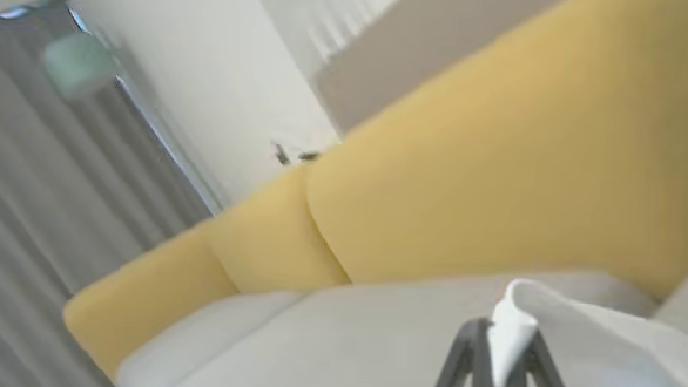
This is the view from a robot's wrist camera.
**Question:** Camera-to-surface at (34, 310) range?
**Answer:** ~10.7ft

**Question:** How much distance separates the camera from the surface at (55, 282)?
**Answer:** ~11.0ft

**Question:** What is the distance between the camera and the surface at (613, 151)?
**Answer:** ~2.3ft

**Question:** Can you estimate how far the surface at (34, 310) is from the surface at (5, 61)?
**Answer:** ~4.2ft

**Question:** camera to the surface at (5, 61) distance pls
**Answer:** ~11.5ft

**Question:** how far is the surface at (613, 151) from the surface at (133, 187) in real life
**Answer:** ~10.6ft

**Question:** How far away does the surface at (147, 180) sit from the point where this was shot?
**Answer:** ~11.9ft

